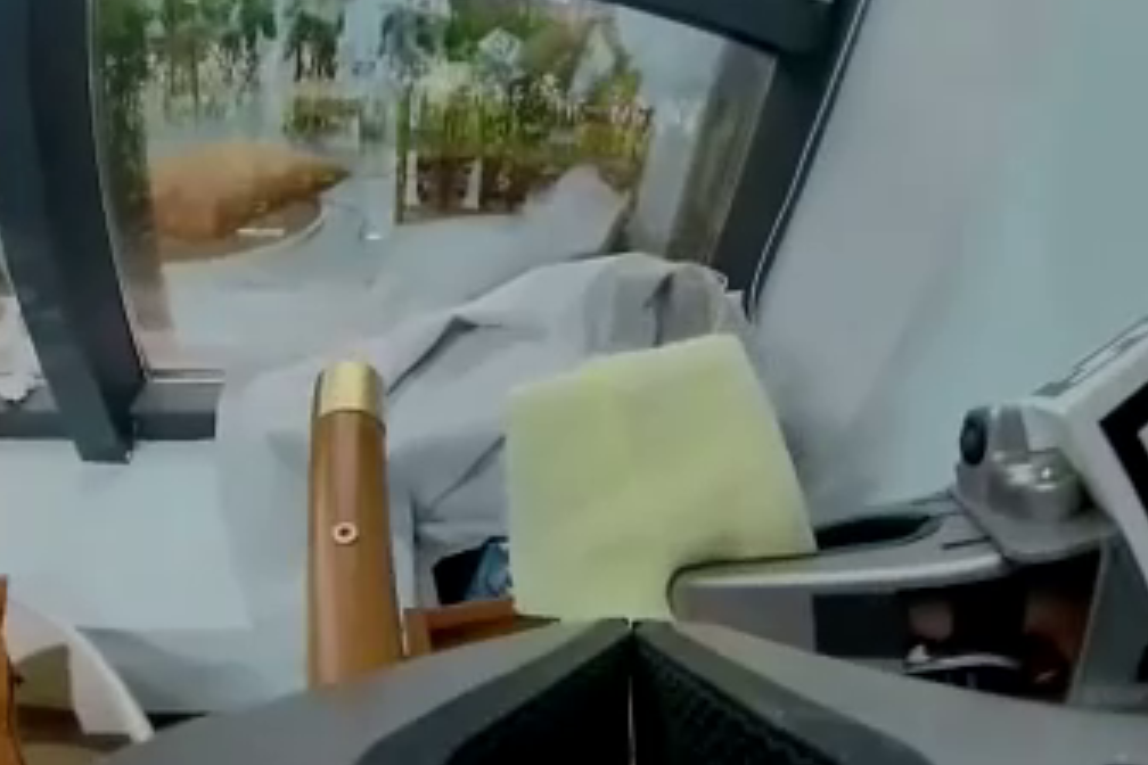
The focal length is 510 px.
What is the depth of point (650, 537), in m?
0.159
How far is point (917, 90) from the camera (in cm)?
48.6
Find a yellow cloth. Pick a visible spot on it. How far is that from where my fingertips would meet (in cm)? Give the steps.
Where the fingertips would meet: pixel (652, 611), depth ≈ 11.0 cm
Yellow cloth: pixel (650, 466), depth ≈ 15.7 cm
Ahead = object depth - fingertip depth = 15.7 - 11.0 = 4.7 cm
Right of the fingertips ≈ 0.2 cm
Down from the fingertips ≈ -2.5 cm
Total distance = sqrt(ahead^2 + right^2 + down^2) = sqrt(4.7^2 + 0.2^2 + (-2.5)^2) = 5.3 cm
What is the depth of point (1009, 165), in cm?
42.5
